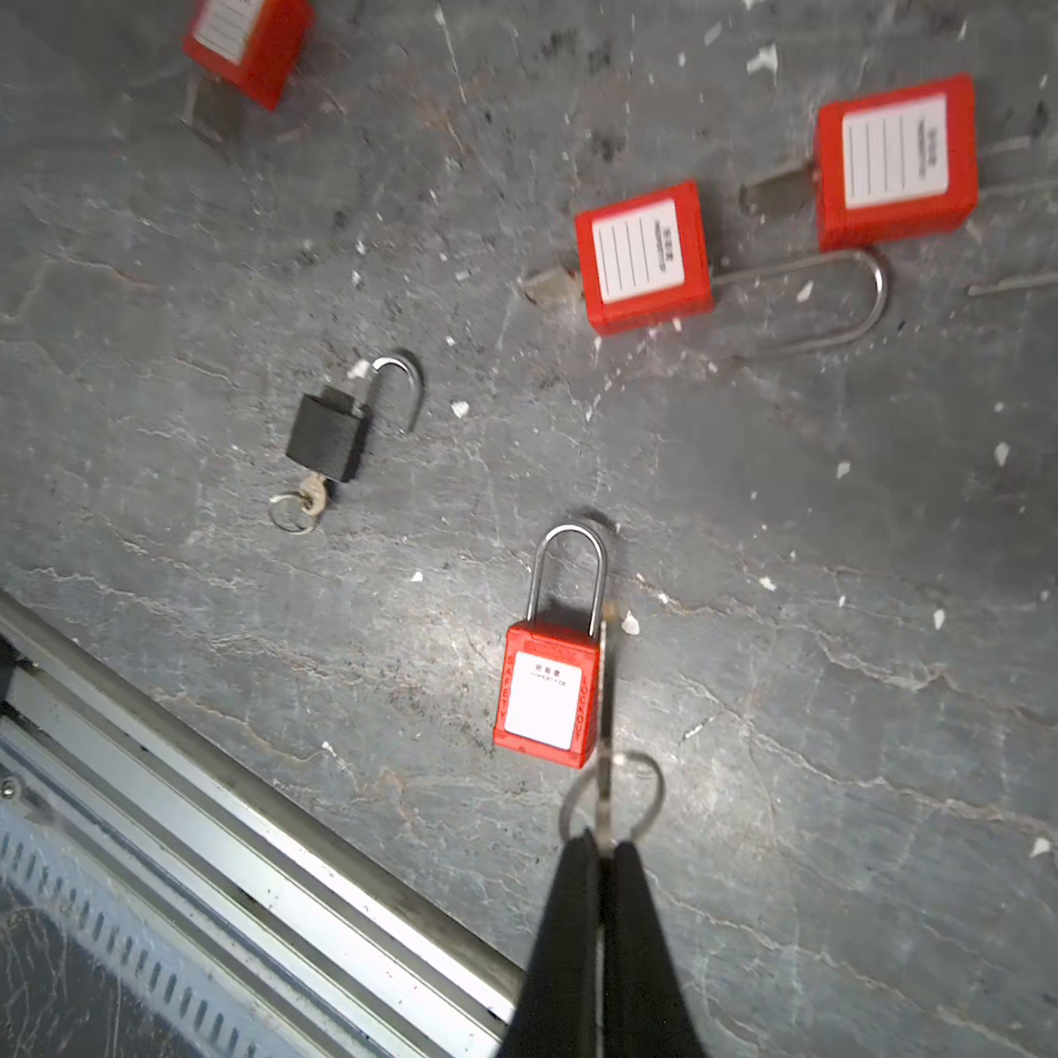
Toward the shackle near column 569, row 526, how far does the red padlock near column 551, row 670 need to go in each camera direction: left/right, up/down, forward/back?
a) 0 in right, 2 in up, 0 in forward b) 0 in right, 2 in down, 0 in forward
a

Is the 2.7 in opening of the gripper too small for the red padlock?
a) Yes b) No
b

